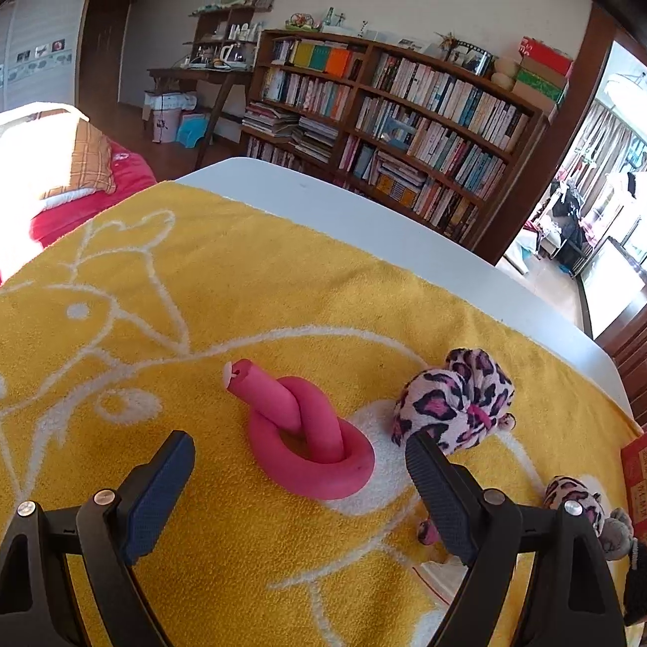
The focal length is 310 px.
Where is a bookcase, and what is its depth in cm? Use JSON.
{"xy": [403, 129], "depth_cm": 107.1}
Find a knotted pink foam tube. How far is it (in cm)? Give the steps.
Pixel: (293, 405)
Opposite edges: (257, 462), (325, 396)
Size in the image = √((325 − 257)² + (462 − 396)²) = 95 px
True size ≈ 4.1 cm
Depth = focal length × true size ÷ size in the image = 310 × 4.1 ÷ 95 = 13.4 cm
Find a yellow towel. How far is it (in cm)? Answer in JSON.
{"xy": [102, 349], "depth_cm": 14.3}
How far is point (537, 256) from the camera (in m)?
2.71
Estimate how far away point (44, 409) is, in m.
0.11
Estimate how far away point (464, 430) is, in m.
0.13
